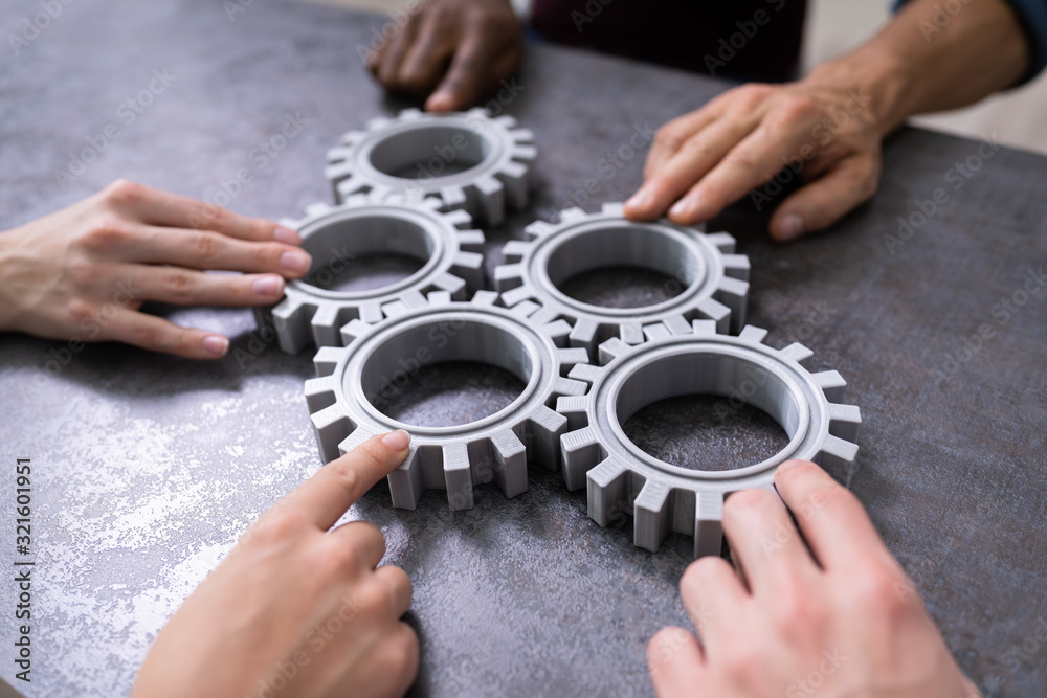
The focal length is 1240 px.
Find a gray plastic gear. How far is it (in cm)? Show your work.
Pixel: (694, 375)
Endpoints: (562, 456), (843, 389)
Span in the image = sqrt((843 - 562)^2 + (456 - 389)^2) = 289 px
Real span: about 14.5 cm
Depth = focal length * real span / span in the image = 1240 * 14.5 / 289 = 62.2 cm
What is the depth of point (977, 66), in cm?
89.2
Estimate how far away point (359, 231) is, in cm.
79.6
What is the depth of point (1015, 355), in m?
0.68
